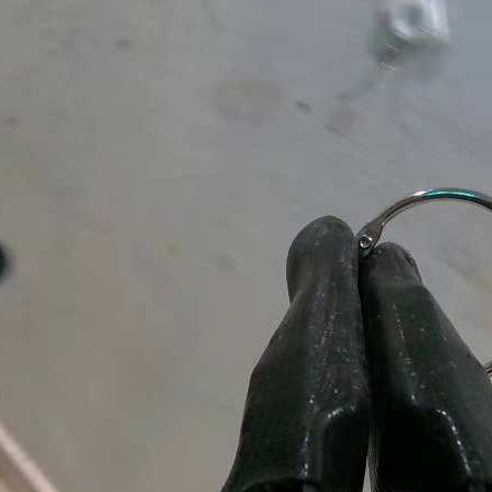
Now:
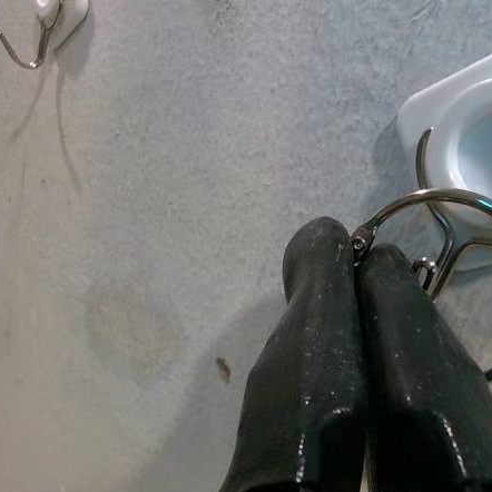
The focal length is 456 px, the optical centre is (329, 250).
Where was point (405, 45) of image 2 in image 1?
out of view
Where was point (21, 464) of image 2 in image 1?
[146, 195]
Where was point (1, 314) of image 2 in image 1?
[135, 108]
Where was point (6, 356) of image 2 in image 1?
[137, 133]
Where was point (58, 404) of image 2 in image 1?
[187, 149]
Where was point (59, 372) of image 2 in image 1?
[190, 130]
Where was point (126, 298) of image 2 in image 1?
[248, 83]
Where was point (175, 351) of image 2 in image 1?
[277, 102]
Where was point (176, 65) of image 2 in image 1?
out of view
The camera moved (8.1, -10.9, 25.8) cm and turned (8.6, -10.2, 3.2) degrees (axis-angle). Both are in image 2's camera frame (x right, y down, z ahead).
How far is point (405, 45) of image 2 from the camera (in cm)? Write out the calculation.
Same point in image 1: out of view, so can't triangulate
Estimated depth ≈ 10.6 cm
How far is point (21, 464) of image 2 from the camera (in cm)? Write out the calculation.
Same point in image 1: (146, 195)
Lens distortion: small
Corrected for the turn = (146, 195) rotated by (-8.6, 10.2, -3.2) degrees = (235, 272)
Disparity in x = 235 − 21 = 214 px
Pixels from centre = 235 − 329 = -94 px
Depth = (focal length × move right − pixels from centre × move ahead) ÷ disparity = (456 × 8.1 − (-94) × 25.8) ÷ 214 = (3693.6 − (-2425.2)) ÷ 214 = 6118.8 ÷ 214 = 28.6 cm
